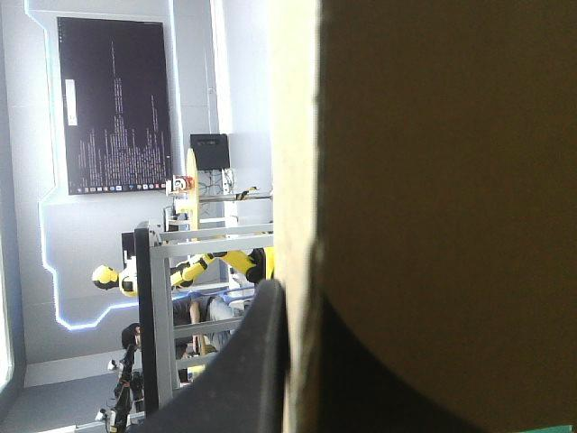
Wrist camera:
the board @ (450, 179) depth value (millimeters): 79
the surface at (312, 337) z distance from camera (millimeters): 83
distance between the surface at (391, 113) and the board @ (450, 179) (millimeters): 16
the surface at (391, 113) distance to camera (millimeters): 77
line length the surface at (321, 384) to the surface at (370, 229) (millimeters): 28
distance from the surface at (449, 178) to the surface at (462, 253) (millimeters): 14
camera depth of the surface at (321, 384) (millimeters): 72
